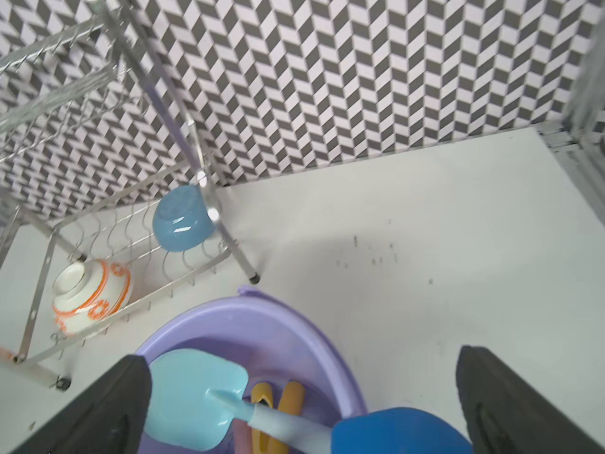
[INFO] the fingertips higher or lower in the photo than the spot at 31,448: higher
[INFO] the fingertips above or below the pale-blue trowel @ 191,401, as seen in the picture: above
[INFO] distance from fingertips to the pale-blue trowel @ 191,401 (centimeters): 24.6
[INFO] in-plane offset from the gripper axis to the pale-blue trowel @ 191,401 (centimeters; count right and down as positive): -8.5, 20.3
